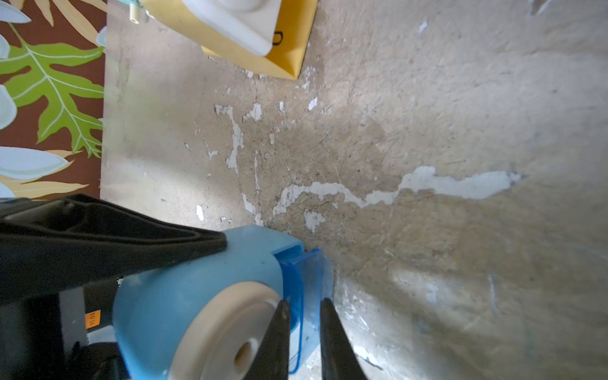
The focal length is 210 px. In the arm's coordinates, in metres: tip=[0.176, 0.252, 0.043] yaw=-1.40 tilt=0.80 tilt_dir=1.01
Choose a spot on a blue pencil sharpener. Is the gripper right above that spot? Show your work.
Blue pencil sharpener: at (197, 288)
Where the gripper would land: (342, 284)
Offset right in the image: about -0.027 m
Offset up in the image: about 0.013 m
Image right, in the arm's axes = (cos(yaw), sin(yaw)) = (cos(-1.40), sin(-1.40)) = (0.170, -0.985)
Image up, in the arm's axes = (-sin(yaw), cos(yaw)) = (0.985, 0.170)
Move = offset right * image right + offset up * image up = -0.027 * (0.170, -0.985) + 0.013 * (0.985, 0.170) = (0.008, 0.029) m
Goal = tip + move = (0.176, 0.252) + (0.008, 0.029) = (0.184, 0.281) m
Distance to move = sqrt(0.008^2 + 0.029^2) = 0.030 m
Lined up (within 0.02 m)? 0.030 >= 0.02, so no
